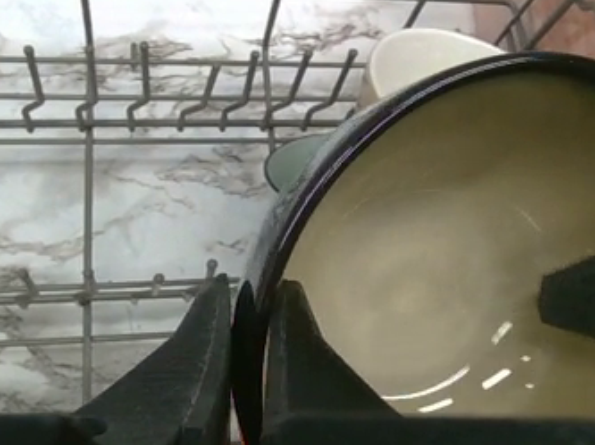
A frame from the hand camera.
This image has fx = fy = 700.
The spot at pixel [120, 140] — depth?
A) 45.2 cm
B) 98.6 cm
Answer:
A
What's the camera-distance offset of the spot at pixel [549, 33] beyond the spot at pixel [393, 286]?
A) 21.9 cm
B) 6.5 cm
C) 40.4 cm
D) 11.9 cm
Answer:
A
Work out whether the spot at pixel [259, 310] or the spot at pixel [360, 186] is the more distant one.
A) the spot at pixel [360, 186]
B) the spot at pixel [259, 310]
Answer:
A
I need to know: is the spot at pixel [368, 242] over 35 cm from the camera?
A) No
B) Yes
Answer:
A
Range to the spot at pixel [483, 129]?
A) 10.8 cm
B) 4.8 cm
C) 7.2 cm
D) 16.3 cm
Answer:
D
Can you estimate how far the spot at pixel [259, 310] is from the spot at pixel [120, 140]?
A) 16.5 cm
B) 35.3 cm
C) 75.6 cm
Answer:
B
